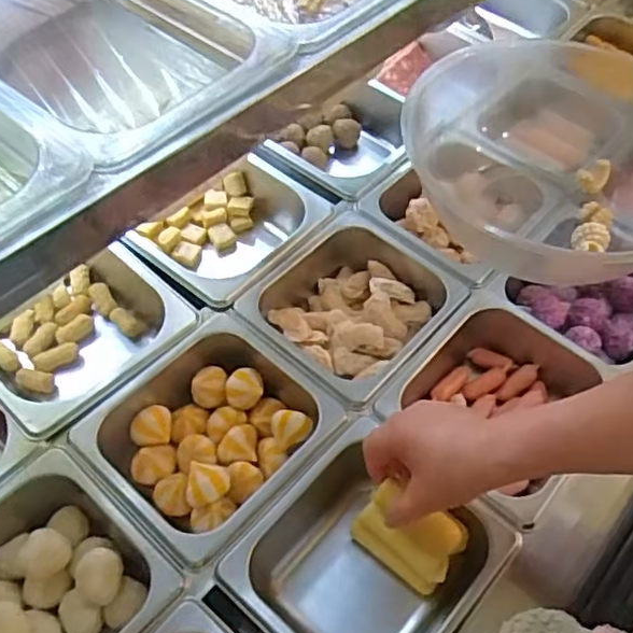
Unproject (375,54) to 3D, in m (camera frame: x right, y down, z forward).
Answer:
(0.044, -0.192, 0.496)

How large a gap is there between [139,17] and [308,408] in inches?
13.70

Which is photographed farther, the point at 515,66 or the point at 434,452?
the point at 515,66

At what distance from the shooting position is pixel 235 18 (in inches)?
19.04

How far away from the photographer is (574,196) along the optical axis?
71.8cm

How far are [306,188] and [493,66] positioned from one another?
0.928 feet

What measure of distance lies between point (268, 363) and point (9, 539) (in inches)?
9.59

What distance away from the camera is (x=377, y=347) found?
0.643 metres

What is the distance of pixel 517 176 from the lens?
2.419 ft

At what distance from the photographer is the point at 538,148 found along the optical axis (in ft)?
2.622

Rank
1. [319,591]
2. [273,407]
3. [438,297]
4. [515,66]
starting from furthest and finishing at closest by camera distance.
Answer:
[515,66]
[438,297]
[273,407]
[319,591]

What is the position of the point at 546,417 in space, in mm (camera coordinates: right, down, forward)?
(144, 63, 422)

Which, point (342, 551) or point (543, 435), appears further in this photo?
point (342, 551)

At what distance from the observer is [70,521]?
1.821 ft

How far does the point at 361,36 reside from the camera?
1.573ft

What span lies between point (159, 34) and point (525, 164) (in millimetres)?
417

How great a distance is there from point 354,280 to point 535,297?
0.181 m

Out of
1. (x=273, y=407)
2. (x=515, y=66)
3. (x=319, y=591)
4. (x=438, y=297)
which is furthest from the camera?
(x=515, y=66)

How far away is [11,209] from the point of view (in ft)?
1.225

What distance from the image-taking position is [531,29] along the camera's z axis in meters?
0.999

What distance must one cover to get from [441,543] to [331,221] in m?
0.335

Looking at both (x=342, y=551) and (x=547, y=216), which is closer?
(x=342, y=551)

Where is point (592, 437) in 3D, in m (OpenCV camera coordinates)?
(0.169, 0.074, 0.410)
